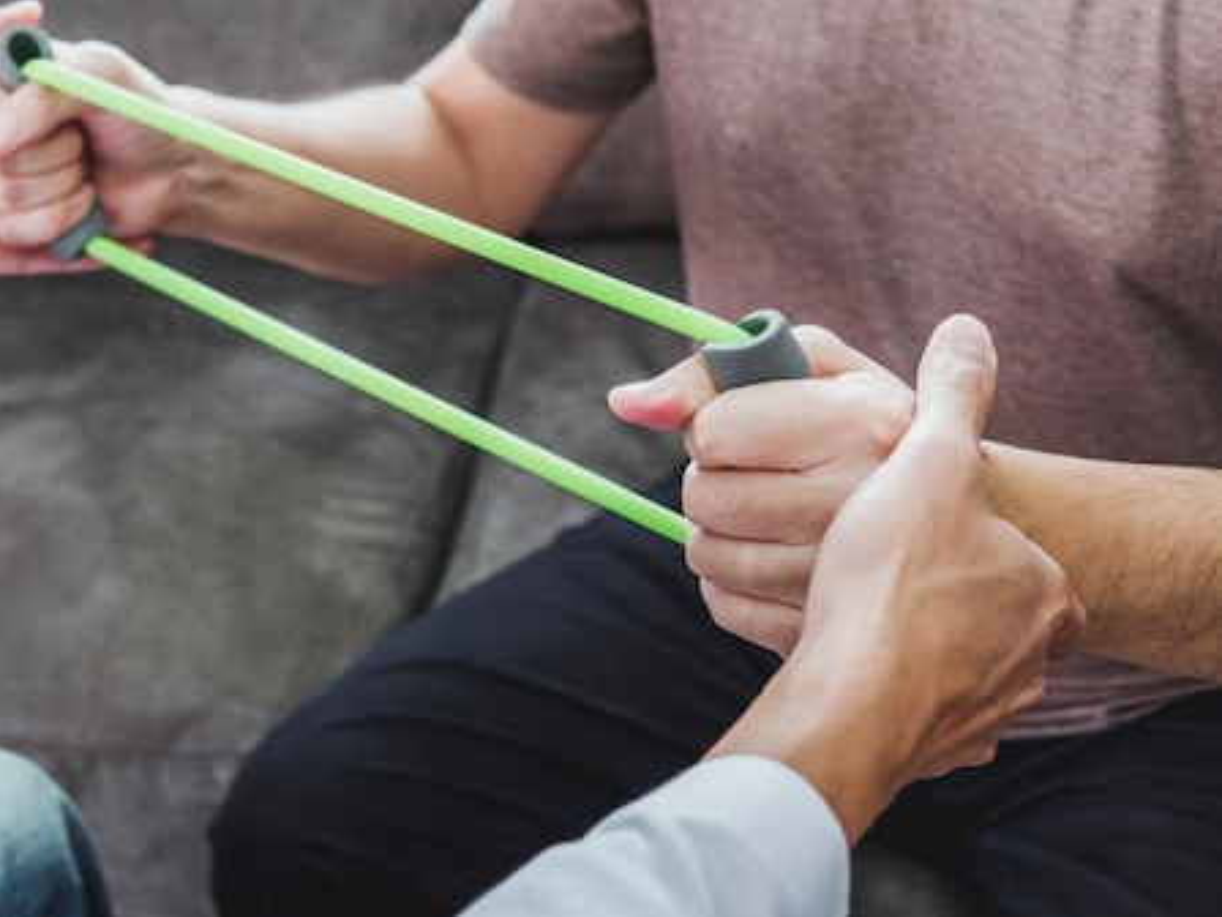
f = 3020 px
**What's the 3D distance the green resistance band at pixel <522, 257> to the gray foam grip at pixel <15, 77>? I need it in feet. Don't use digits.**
One foot

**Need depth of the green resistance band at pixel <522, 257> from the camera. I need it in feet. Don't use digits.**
Four feet

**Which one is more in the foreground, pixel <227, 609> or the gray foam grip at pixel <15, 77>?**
The gray foam grip at pixel <15, 77>

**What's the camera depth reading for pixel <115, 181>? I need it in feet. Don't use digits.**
Five feet

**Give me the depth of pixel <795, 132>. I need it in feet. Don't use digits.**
Five feet

